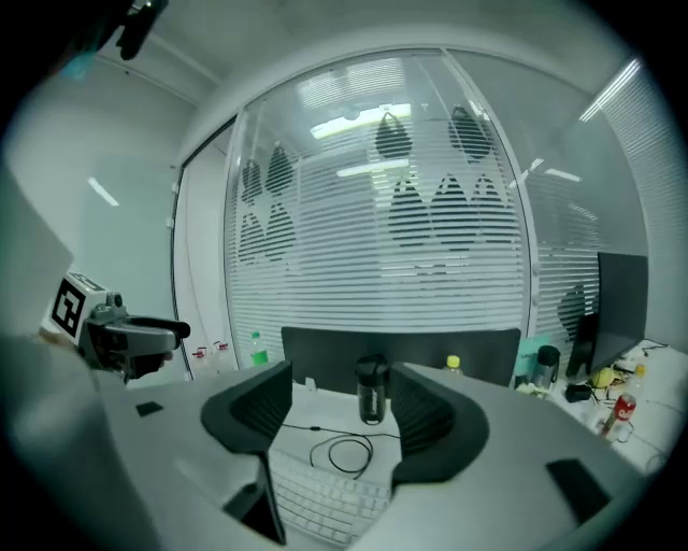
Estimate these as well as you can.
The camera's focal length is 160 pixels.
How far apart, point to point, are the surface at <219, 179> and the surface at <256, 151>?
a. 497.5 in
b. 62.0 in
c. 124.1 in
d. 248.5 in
b.
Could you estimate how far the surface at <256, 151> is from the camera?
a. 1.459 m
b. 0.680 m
b.
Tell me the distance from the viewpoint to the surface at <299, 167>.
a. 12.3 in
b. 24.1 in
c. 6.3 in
b.
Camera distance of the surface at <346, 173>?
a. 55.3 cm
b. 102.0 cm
a.
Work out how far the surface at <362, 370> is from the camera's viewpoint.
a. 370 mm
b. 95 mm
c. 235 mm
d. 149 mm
a.
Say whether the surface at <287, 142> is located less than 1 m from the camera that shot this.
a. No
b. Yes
b.
